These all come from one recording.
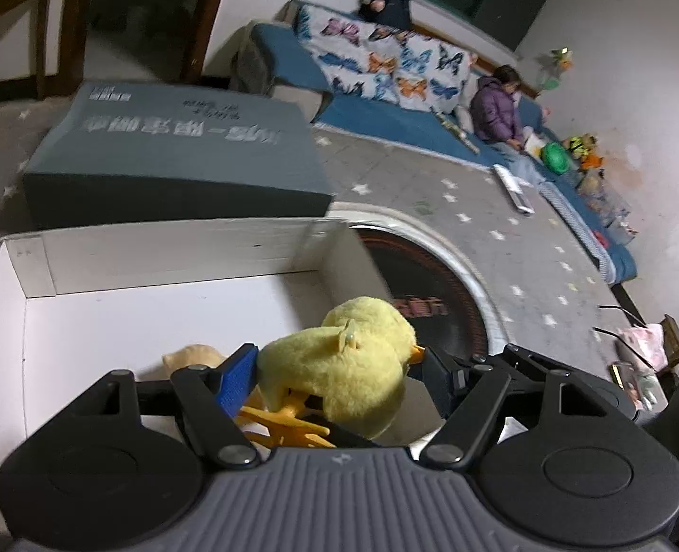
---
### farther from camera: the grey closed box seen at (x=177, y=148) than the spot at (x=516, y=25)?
No.

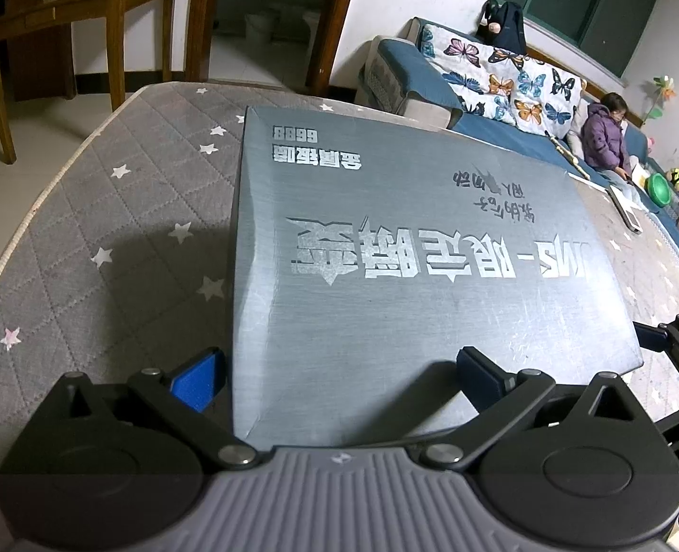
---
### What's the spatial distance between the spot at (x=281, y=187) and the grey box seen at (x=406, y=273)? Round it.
7 centimetres.

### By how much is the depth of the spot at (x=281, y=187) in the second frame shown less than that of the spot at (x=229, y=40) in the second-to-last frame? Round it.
130 centimetres.

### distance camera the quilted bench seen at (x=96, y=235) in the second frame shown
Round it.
25 centimetres.

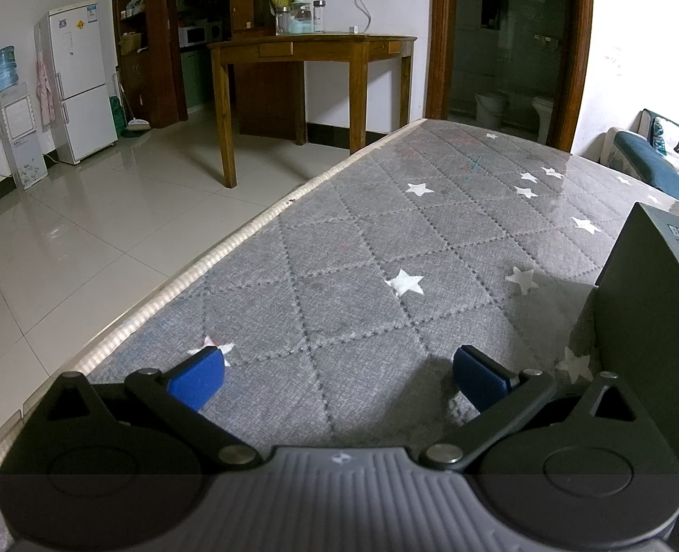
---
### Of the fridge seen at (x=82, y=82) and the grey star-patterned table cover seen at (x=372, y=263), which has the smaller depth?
The grey star-patterned table cover.

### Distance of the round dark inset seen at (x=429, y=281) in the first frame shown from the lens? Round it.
39 centimetres.

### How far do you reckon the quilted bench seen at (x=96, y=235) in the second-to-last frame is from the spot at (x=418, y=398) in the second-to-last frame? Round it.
29 centimetres.

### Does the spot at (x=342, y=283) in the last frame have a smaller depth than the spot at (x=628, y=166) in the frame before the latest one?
Yes.

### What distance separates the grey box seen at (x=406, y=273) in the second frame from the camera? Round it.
15 centimetres.

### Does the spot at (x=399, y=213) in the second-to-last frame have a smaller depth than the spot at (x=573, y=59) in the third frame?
Yes.

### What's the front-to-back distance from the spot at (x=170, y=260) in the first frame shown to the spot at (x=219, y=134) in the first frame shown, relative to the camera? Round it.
6 centimetres.

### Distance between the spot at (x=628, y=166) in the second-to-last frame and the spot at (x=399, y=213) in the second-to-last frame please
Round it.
239 centimetres.

